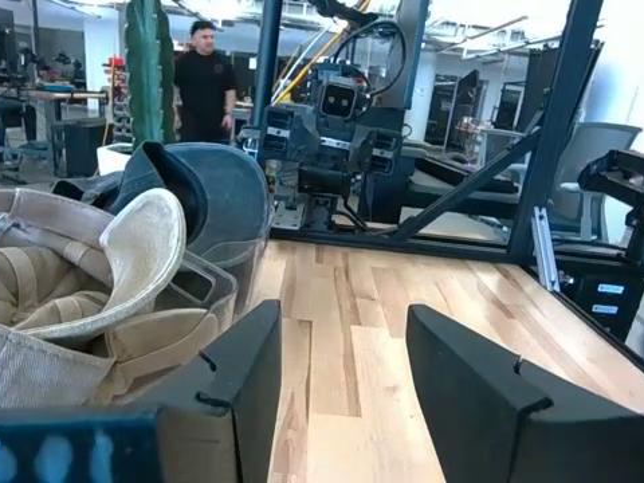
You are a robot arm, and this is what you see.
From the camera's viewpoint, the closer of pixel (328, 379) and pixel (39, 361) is pixel (39, 361).
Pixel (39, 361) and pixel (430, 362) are 18.2cm apart.
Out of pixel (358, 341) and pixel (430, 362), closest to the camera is pixel (430, 362).
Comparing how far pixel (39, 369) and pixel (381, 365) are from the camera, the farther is pixel (381, 365).
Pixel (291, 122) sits 57.7cm from the camera.
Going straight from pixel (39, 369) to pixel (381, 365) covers 30.0cm.
